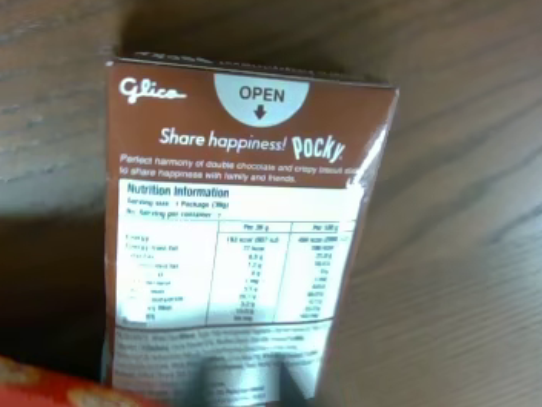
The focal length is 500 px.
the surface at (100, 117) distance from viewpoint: 14.5 centimetres
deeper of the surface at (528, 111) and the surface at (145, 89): the surface at (528, 111)
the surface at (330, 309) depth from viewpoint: 16.1 centimetres
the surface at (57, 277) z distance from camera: 16.1 centimetres
